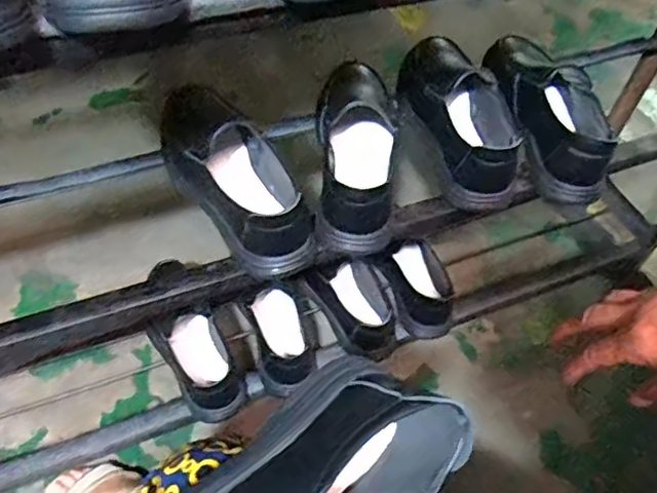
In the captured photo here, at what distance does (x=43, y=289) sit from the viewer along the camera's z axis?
3.427 feet

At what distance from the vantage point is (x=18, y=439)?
2.938ft

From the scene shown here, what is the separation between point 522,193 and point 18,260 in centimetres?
83.6

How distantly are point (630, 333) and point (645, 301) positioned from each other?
29 millimetres

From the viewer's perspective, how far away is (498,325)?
106.3cm

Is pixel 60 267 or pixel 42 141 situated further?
pixel 42 141

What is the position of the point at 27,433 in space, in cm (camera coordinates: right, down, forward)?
(-45.2, 28.1, 90.1)

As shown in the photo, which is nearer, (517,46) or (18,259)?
(517,46)

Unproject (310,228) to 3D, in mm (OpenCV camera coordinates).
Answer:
(-19, -19, 631)

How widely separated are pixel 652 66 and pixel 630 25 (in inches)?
38.00

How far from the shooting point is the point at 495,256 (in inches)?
45.39

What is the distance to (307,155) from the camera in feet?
2.330

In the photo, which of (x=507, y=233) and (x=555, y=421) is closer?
(x=555, y=421)

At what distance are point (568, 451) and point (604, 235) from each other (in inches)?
17.83

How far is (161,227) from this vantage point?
1.088 m

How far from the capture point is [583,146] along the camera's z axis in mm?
670

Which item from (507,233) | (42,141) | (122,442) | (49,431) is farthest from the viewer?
(42,141)

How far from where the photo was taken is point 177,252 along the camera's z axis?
1089mm

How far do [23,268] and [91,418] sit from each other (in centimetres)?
30.4

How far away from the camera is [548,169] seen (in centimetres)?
70.5

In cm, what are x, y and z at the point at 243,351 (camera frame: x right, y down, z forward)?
(-12.4, 15.4, 87.9)

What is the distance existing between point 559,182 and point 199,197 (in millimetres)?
407

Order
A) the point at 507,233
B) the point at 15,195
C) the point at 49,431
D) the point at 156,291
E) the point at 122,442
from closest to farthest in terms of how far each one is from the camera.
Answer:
the point at 156,291 < the point at 15,195 < the point at 122,442 < the point at 49,431 < the point at 507,233
